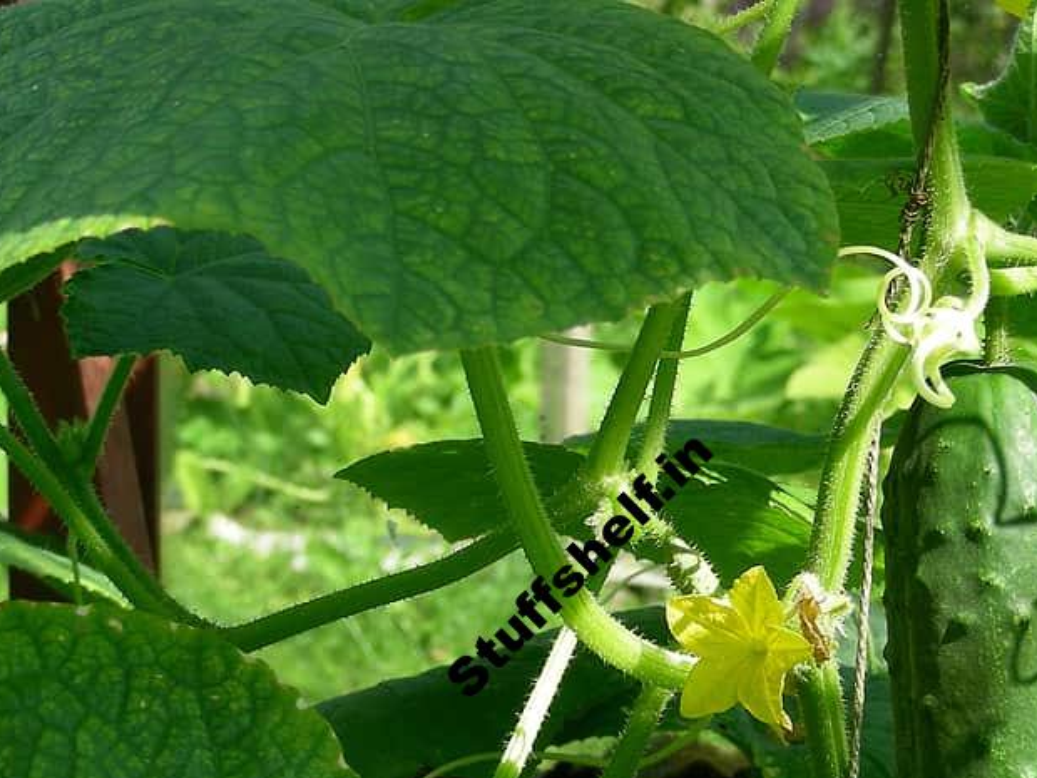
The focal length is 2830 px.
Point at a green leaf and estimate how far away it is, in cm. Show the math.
Position in the image: (694, 511)
Endpoints: (340, 470), (808, 531)
Size in the image = √((808 - 340)² + (531 - 470)²) = 472 px
True size ≈ 13.1 cm
Distance = focal length · true size / size in the image = 2830 · 13.1 / 472 = 78.5 cm
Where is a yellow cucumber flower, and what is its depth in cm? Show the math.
Position in the image: (736, 650)
Endpoints: (733, 584), (761, 721)
Size in the image = √((761 - 733)² + (721 - 584)²) = 140 px
True size ≈ 2.9 cm
Distance = focal length · true size / size in the image = 2830 · 2.9 / 140 = 58.6 cm
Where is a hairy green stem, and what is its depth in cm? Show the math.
Position in the image: (547, 539)
Endpoints: (460, 355), (654, 683)
Size in the image = √((654 - 460)² + (683 - 355)²) = 381 px
True size ≈ 8.0 cm
Distance = focal length · true size / size in the image = 2830 · 8.0 / 381 = 59.4 cm
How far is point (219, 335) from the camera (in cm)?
74.3
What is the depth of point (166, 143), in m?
0.49
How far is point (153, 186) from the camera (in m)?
0.48
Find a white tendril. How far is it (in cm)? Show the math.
Position in the image: (930, 318)
Endpoints: (892, 251), (955, 400)
Size in the image = √((955 - 892)² + (400 - 251)²) = 162 px
True size ≈ 3.3 cm
Distance = focal length · true size / size in the image = 2830 · 3.3 / 162 = 57.6 cm
